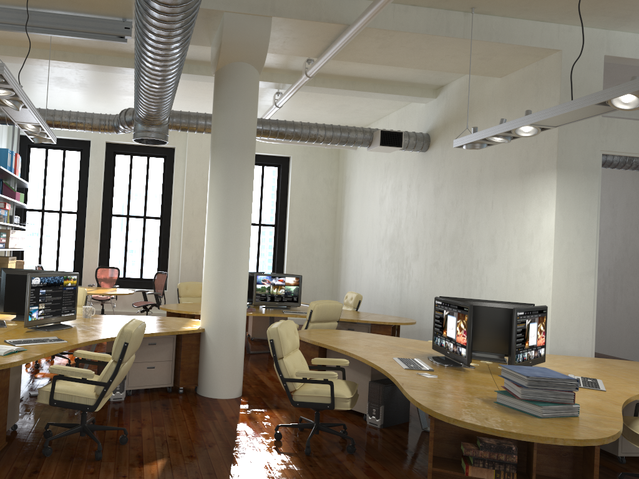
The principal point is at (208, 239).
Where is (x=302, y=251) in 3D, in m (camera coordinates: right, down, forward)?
(2.20, 0.27, 13.04)

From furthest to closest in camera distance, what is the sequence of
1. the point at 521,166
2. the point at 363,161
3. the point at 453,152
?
the point at 363,161
the point at 453,152
the point at 521,166

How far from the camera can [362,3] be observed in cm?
603

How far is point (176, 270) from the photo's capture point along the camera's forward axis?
12639 mm

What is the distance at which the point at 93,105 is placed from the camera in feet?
37.1

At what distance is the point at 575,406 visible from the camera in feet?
10.9

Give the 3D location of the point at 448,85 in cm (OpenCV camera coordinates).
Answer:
(375, -241, 866)

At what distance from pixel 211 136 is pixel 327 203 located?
7.40 m

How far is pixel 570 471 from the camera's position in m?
3.27

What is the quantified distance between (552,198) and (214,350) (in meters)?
4.24

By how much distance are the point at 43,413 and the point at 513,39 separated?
21.1 ft

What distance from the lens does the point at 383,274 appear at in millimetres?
10509

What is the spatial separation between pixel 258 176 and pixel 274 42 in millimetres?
14753

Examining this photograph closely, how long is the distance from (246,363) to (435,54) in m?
4.79

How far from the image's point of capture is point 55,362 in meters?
7.39

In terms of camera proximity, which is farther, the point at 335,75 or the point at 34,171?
the point at 34,171

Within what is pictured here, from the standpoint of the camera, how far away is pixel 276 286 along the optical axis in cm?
889

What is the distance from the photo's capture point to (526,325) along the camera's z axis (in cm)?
455

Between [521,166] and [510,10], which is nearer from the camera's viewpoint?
[510,10]

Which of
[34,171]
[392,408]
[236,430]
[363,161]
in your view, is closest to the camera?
[236,430]

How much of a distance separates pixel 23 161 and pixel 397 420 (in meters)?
9.84

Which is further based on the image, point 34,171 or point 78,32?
point 34,171

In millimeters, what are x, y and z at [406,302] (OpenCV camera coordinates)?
(3417, 1084, 9570)
